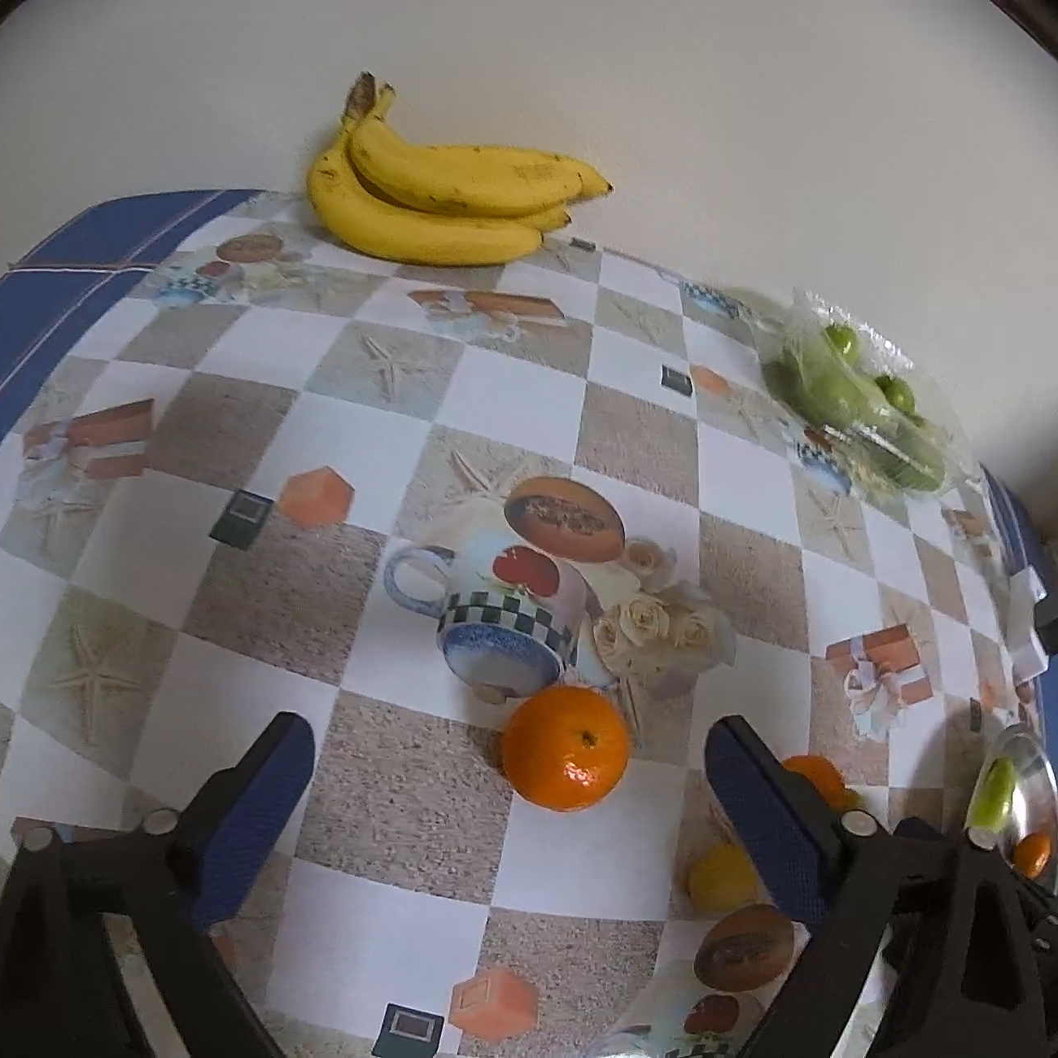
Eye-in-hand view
Q: Hey, how wide's the orange mandarin in m? Format: JSON
A: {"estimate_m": 0.040}
Q: What's the distance to the orange mandarin from the camera position in m? Format: JSON
A: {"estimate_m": 0.138}
